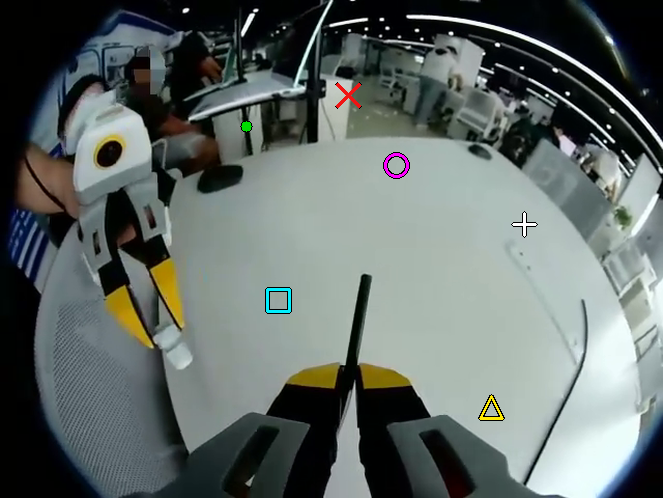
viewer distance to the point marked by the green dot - 1.112m
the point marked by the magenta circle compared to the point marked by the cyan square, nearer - The point marked by the cyan square
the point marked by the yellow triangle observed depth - 0.174m
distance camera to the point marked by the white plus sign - 0.407m
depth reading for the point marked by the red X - 1.524m
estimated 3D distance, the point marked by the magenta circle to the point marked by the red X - 1.590m
